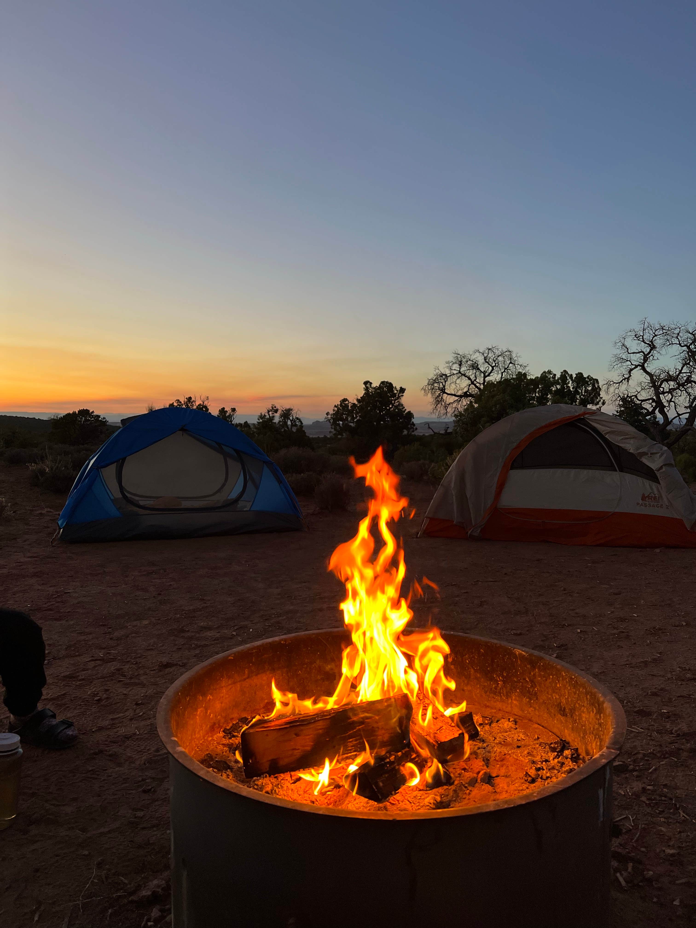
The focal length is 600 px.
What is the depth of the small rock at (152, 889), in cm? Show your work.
Opposite edges: (130, 900), (169, 879)
Real size ≈ 15.9 cm
Size in the image = sqrt((169 - 130)^2 + (900 - 879)^2) = 44 px
Distance from the camera = focal length * real size / size in the image = 600 * 15.9 / 44 = 216.8 cm
